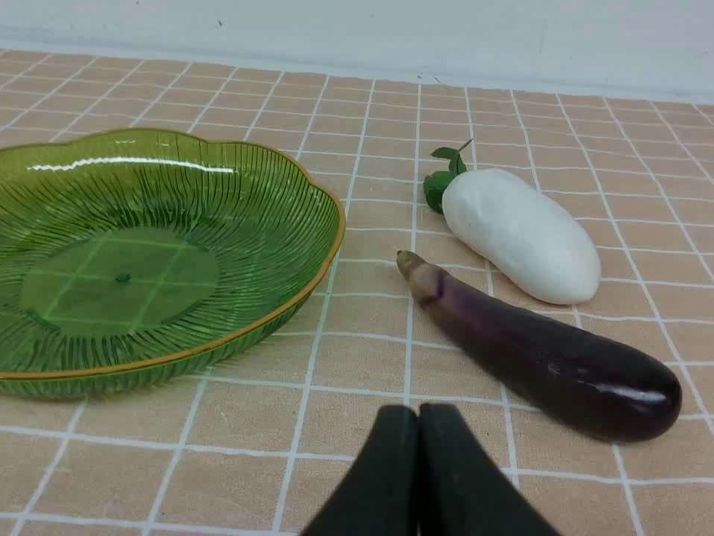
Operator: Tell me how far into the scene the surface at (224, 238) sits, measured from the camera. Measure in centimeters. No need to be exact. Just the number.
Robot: 44
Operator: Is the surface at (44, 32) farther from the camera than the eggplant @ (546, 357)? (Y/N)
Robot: Y
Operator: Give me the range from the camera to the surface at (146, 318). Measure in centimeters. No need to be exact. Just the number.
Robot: 38
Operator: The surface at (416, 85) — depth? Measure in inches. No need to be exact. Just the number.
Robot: 29
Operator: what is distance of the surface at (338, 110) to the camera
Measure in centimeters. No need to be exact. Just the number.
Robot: 66
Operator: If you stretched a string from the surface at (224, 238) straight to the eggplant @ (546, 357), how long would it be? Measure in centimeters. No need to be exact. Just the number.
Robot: 23
